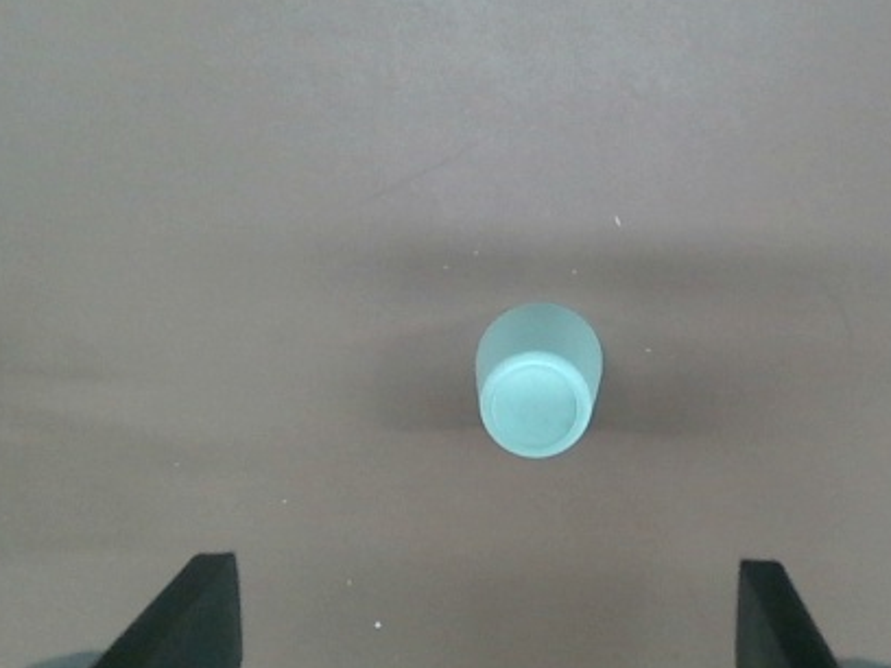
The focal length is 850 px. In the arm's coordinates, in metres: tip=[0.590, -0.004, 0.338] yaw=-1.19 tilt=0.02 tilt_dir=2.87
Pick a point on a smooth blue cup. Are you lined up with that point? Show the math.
Smooth blue cup: pixel (540, 354)
Spot straight below the gripper: (537, 296)
Offset right in the picture ≈ 0.004 m
Offset up in the picture ≈ -0.018 m
Picture right, in the arm's axes = (cos(yaw), sin(yaw)) = (cos(-1.19), sin(-1.19)) = (0.372, -0.928)
Picture up, in the arm's axes = (-sin(yaw), cos(yaw)) = (0.928, 0.372)
Move = offset right · picture right + offset up · picture up = 0.004 · (0.372, -0.928) + (-0.018) · (0.928, 0.372) = (-0.015, -0.010) m
New position = tip + move = (0.590, -0.004) + (-0.015, -0.010) = (0.575, -0.014) m
Length of the move = √((-0.015)² + (-0.010)²) = 0.018 m
Lined up (within 0.02 m)? 0.018 < 0.02, so yes
